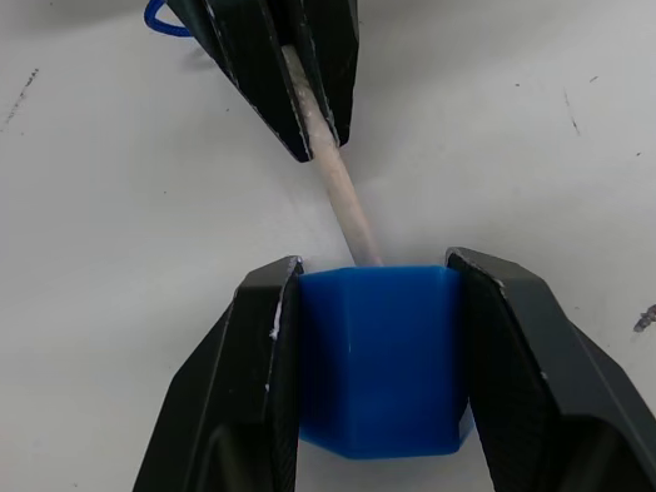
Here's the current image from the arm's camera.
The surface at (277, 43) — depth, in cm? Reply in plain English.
The z-distance from the camera to the surface at (277, 43) is 8.0 centimetres.
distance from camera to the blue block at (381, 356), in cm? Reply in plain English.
The blue block at (381, 356) lies at roughly 7.7 centimetres from the camera.
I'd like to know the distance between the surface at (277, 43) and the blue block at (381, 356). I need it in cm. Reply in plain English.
Going straight from the surface at (277, 43) to the blue block at (381, 356) covers 5.3 centimetres.
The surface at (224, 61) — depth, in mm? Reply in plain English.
The surface at (224, 61) sits 79 millimetres from the camera.
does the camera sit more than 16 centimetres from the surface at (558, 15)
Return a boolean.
false
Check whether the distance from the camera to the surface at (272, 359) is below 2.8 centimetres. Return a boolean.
false
